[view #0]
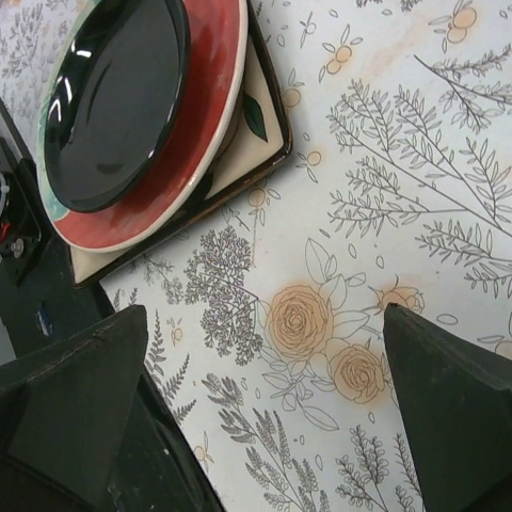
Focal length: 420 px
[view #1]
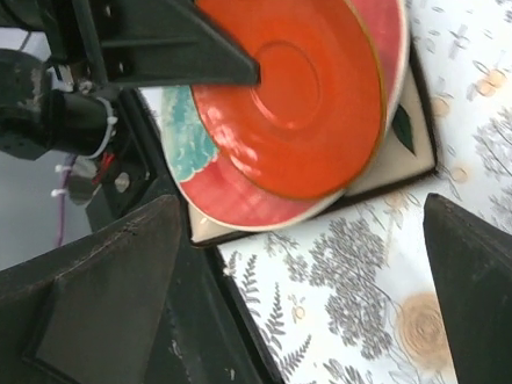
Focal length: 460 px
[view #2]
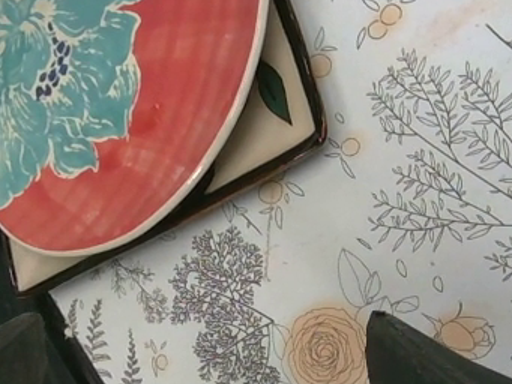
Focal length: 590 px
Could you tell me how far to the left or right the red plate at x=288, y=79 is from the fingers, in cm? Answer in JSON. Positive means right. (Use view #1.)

{"right_cm": -0.7}

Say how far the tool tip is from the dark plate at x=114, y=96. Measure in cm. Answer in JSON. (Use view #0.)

{"value_cm": 20.4}

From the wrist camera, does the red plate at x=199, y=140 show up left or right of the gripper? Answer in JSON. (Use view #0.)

{"value": "left"}

